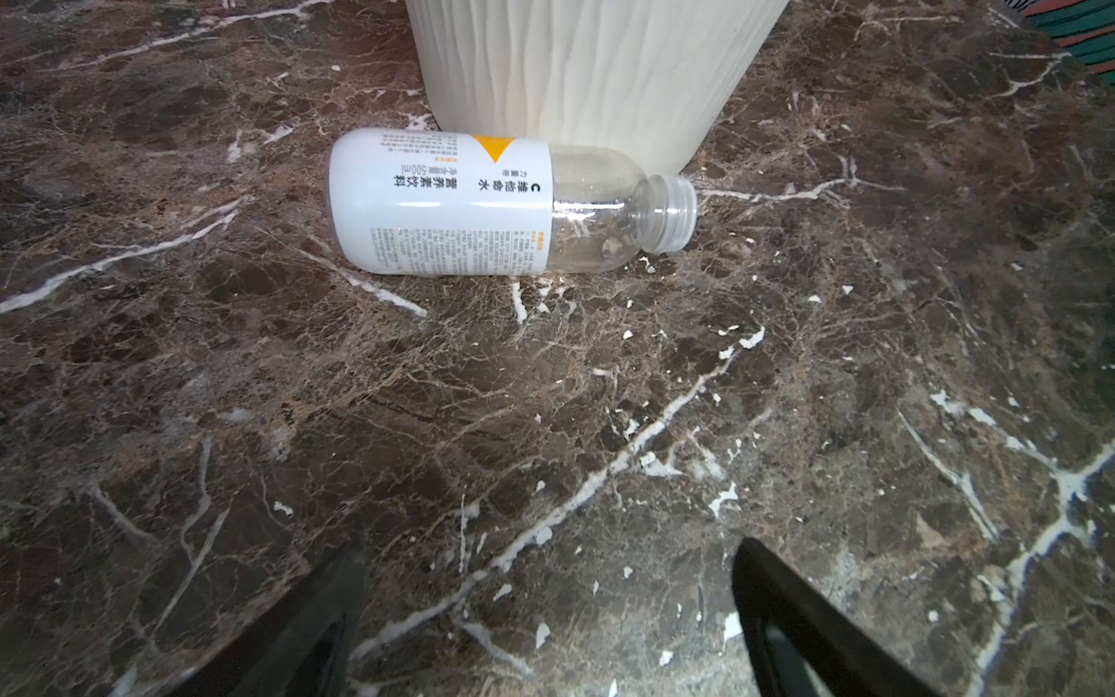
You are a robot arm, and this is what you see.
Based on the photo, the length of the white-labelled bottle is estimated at 18 cm.
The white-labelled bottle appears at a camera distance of 18 cm.
